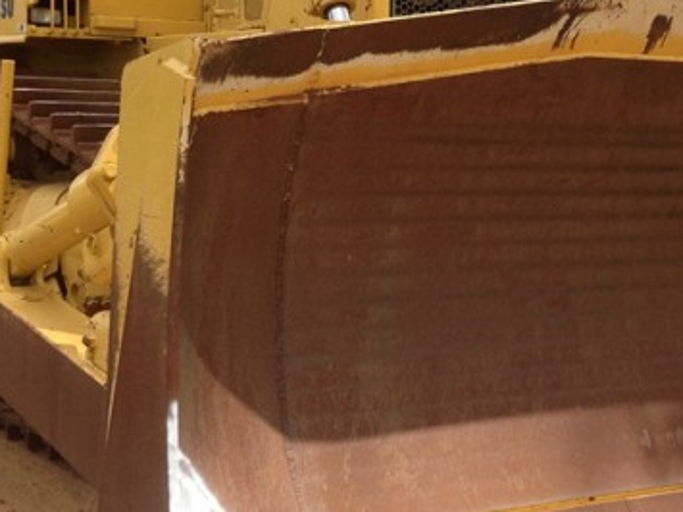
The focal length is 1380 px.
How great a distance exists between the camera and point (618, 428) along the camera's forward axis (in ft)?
11.2

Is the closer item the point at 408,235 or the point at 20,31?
the point at 408,235

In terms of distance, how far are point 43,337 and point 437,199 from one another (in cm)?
127

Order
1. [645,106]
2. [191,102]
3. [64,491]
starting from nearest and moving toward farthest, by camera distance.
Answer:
[191,102] < [645,106] < [64,491]

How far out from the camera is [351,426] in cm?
317

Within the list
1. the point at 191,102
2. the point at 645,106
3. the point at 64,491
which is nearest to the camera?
the point at 191,102

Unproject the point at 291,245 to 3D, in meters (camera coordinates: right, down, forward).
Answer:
(-0.11, -0.02, 3.12)

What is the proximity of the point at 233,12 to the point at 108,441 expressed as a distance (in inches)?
88.7

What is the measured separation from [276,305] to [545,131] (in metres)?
0.76

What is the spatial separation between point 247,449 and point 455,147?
32.7 inches

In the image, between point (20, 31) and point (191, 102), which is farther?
point (20, 31)

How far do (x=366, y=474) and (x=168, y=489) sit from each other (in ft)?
1.67

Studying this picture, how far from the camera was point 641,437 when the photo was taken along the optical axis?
11.3ft

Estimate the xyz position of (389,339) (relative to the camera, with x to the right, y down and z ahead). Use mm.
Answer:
(114, 195, 3256)

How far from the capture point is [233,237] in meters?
3.02

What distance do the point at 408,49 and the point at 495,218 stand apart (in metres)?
0.61

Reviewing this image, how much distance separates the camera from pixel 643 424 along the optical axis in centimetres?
346

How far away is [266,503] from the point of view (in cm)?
295

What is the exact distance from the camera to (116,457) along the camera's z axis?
3025mm

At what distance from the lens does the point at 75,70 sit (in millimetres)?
5579

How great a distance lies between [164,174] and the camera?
2.87m

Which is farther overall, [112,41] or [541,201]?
[112,41]

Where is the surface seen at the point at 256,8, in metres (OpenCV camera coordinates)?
(-0.29, -0.85, 4.73)
